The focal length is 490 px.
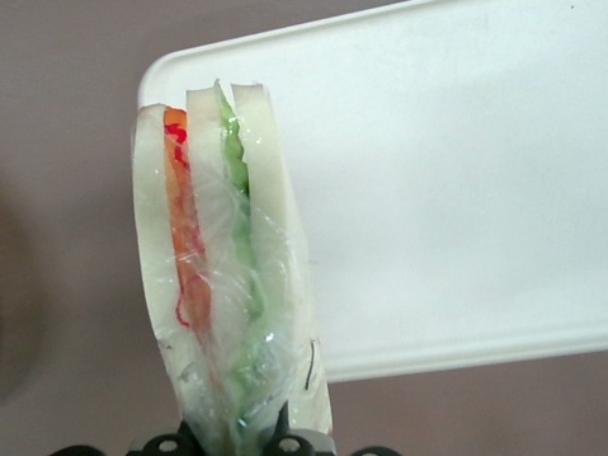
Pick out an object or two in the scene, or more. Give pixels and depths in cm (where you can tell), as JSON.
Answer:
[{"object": "clear-wrapped sandwich", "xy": [220, 268]}, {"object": "tray", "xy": [480, 167], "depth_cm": 35.0}]

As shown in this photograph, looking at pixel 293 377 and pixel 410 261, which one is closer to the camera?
pixel 293 377

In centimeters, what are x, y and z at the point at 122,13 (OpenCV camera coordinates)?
(-12.2, -14.3, 32.8)

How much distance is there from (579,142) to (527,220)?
6.1 centimetres

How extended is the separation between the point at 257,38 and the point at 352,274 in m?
0.182

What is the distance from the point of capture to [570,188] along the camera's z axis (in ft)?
1.157

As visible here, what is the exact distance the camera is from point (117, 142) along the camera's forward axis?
355 mm

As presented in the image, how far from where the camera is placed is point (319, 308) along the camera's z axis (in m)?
0.387

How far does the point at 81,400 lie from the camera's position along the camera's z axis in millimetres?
429

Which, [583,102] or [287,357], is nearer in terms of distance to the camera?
[287,357]

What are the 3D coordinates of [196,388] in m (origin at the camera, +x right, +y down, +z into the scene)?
(-0.027, 0.040, 0.121)

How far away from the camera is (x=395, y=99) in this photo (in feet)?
1.109

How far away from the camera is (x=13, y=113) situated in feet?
1.151

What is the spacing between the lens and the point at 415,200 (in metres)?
0.359

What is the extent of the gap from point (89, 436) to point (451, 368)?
333 millimetres

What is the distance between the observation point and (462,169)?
0.351 m

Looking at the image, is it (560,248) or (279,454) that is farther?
(560,248)

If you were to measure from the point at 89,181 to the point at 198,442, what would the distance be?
29.3cm
